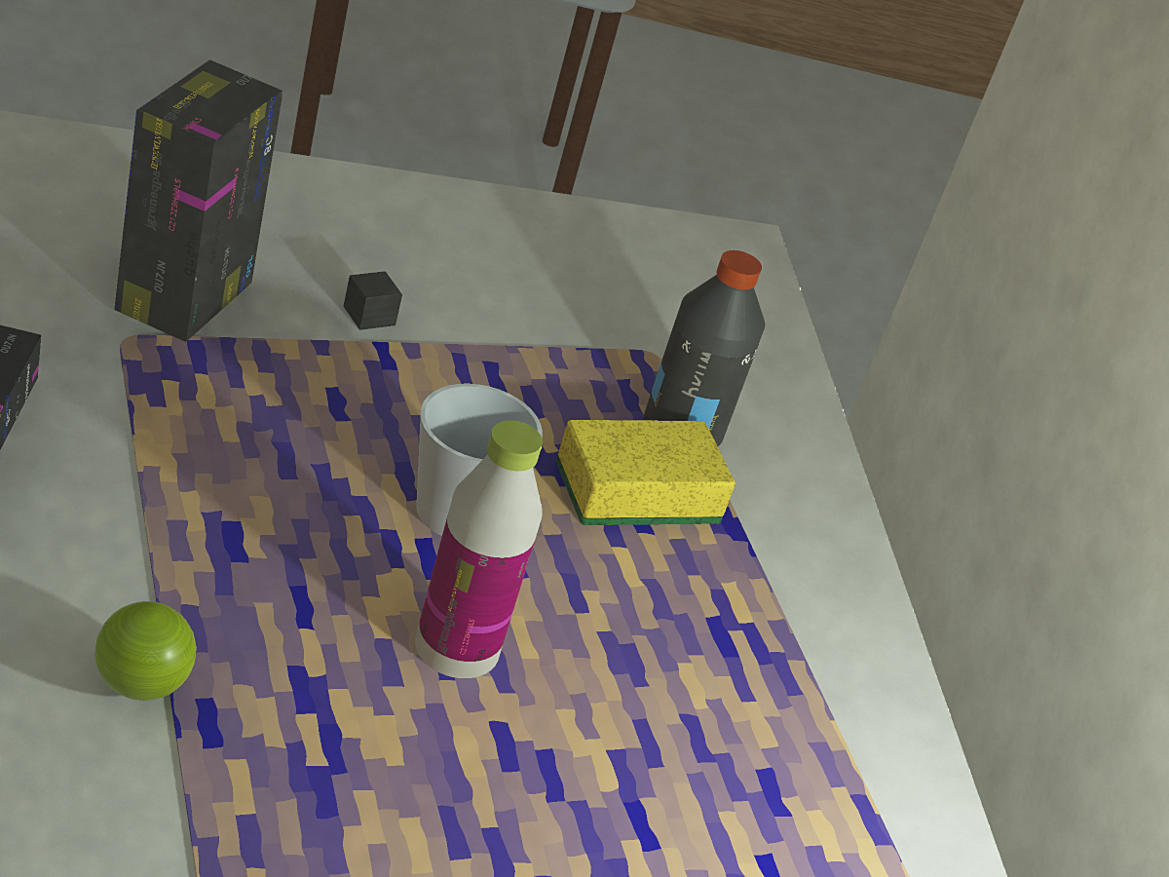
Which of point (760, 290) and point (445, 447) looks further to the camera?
point (760, 290)

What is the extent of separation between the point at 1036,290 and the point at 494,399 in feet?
1.636

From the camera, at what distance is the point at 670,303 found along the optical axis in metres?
1.563

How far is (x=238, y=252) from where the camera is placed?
4.543 feet

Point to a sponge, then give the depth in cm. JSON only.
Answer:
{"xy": [644, 473], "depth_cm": 131.0}

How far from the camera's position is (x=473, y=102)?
317.4 centimetres

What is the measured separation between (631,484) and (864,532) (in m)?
0.198

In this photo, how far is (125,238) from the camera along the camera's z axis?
4.369 ft

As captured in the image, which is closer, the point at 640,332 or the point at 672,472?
the point at 672,472

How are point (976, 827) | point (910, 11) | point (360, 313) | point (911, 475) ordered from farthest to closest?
1. point (910, 11)
2. point (911, 475)
3. point (360, 313)
4. point (976, 827)

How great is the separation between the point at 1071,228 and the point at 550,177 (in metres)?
1.647

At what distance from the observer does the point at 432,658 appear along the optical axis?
1.167 meters

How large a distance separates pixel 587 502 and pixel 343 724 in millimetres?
264

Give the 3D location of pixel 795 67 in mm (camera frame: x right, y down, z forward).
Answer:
(400, -703, 3582)

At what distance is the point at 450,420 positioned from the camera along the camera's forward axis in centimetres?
127.8

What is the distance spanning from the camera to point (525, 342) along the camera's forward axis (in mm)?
1469

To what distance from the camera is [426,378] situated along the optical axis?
139.8 centimetres

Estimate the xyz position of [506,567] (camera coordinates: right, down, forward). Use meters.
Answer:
(-0.046, 0.076, 1.116)

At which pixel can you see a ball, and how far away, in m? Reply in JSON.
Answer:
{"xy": [145, 651], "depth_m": 1.059}
